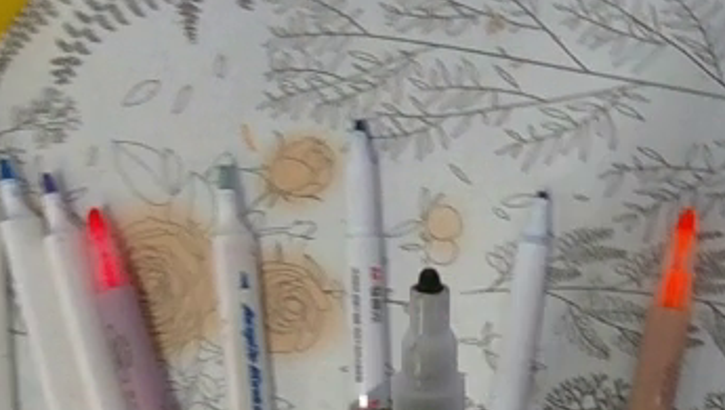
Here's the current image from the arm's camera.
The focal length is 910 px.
Prompt: Work out how far the point at (156, 200) is from the point at (206, 24).
(a) 6 mm
(b) 54 mm
(c) 26 mm
(d) 12 mm
Response: b

Prompt: What's the range from the camera to the point at (520, 371)?
(a) 419 mm
(b) 238 mm
Response: b

Prompt: Kindly provide the distance between the point at (274, 377) and the point at (51, 301).
(a) 35 mm
(b) 9 mm
(c) 70 mm
(d) 17 mm
Response: c

Prompt: How far into the scene is the point at (274, 240), counting from the camera?
(a) 266 mm
(b) 504 mm
(c) 140 mm
Response: a

